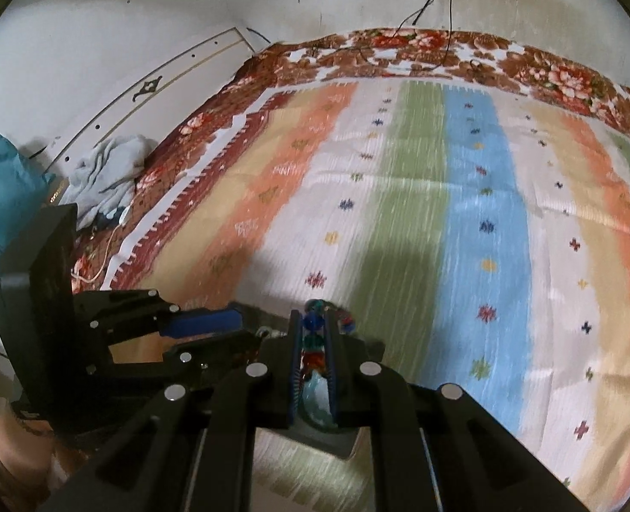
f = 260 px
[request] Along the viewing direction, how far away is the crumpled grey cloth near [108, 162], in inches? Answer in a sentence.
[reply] From the viewpoint of this photo, the crumpled grey cloth near [108, 162] is 20.0 in away.
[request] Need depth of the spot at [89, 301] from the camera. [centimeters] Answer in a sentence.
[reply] The estimated depth of the spot at [89, 301] from the camera is 13.8 cm.
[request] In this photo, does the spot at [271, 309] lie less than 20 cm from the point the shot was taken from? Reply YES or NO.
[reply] NO
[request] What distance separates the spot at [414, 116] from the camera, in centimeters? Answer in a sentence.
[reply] The spot at [414, 116] appears at a camera distance of 44.6 cm.
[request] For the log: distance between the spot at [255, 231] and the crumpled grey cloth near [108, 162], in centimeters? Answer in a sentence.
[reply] Measured point to point, the spot at [255, 231] and the crumpled grey cloth near [108, 162] are 53.2 cm apart.
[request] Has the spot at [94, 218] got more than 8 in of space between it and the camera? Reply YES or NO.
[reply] YES
